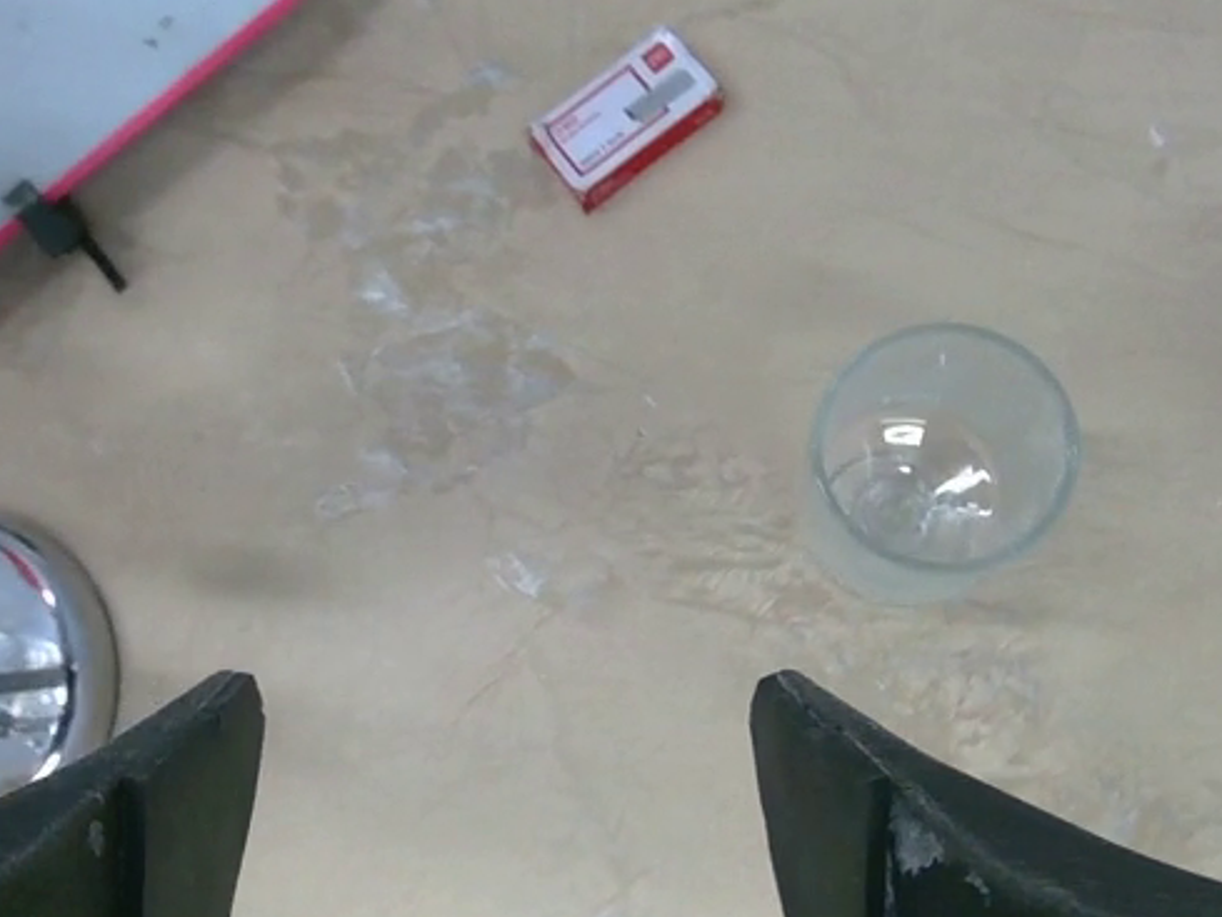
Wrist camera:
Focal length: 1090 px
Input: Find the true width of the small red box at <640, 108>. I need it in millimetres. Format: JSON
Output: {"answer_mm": 41}
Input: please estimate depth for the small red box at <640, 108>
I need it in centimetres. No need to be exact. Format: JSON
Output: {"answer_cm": 42}
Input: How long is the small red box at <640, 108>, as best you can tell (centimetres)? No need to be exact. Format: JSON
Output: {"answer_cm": 7}
